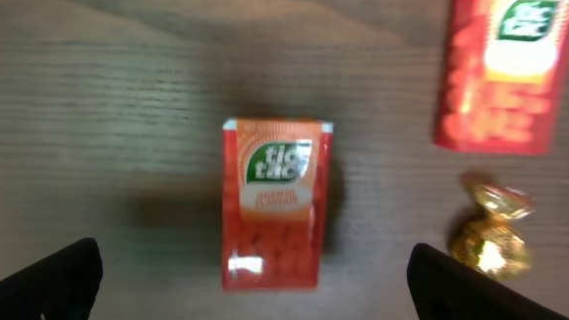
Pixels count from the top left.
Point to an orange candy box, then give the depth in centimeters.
(x=274, y=202), 10.7 cm

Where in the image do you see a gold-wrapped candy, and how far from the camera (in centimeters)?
(x=495, y=232), 12.5 cm

